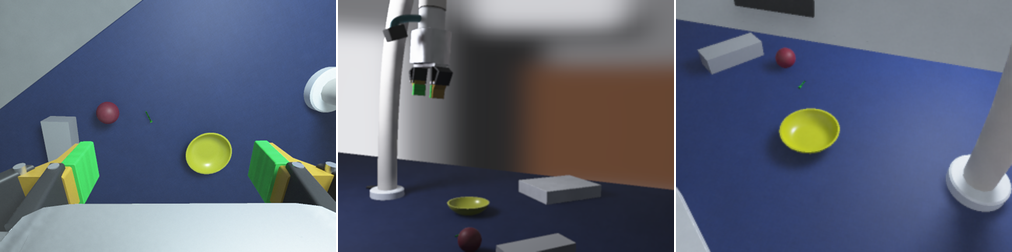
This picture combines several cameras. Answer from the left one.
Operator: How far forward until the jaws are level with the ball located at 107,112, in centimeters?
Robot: 22.5 centimeters
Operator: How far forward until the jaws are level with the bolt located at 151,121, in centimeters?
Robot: 26.3 centimeters
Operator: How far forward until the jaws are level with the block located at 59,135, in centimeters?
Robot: 22.5 centimeters
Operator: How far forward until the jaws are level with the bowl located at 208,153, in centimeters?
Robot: 26.7 centimeters
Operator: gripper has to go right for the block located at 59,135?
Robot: no
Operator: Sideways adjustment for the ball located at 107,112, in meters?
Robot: left by 0.112 meters
